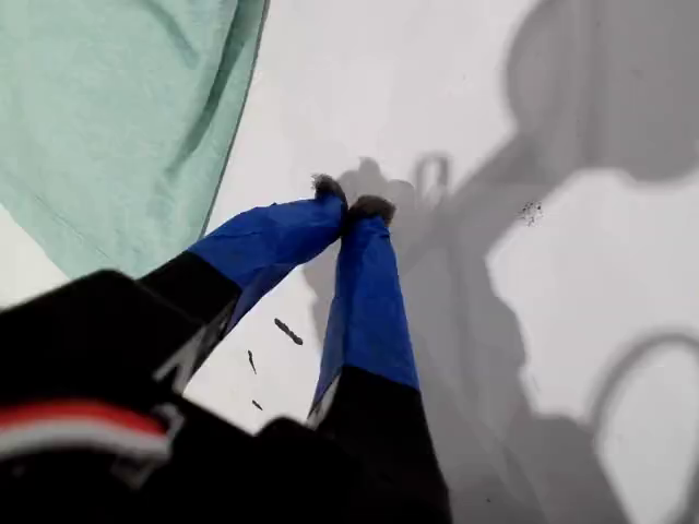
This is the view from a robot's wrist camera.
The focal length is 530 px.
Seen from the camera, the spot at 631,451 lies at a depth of 17.8 cm.
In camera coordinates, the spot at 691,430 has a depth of 16.6 cm.
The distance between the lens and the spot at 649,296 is 15.8 cm.
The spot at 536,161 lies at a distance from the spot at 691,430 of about 9.6 cm.
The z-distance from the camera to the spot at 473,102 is 16.3 cm.
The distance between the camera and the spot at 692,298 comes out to 15.2 cm.
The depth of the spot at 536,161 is 15.9 cm.
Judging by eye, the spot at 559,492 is 19.9 cm from the camera.
